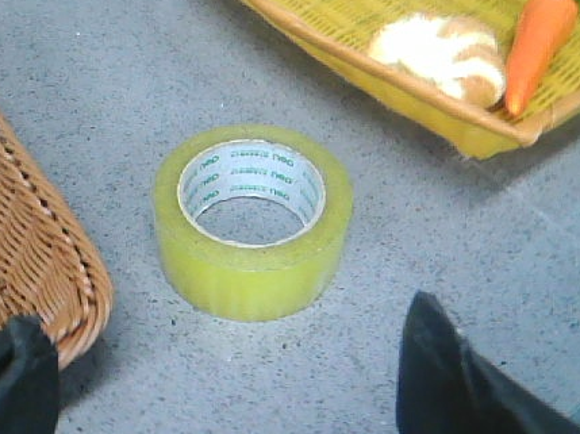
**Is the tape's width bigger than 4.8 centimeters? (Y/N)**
Y

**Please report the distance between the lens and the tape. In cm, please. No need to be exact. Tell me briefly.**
Depth: 34 centimeters.

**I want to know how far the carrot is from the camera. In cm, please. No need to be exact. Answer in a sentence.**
Its depth is about 48 centimeters.

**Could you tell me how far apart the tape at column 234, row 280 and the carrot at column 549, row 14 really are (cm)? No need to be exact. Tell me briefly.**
Looks like 32 centimeters.

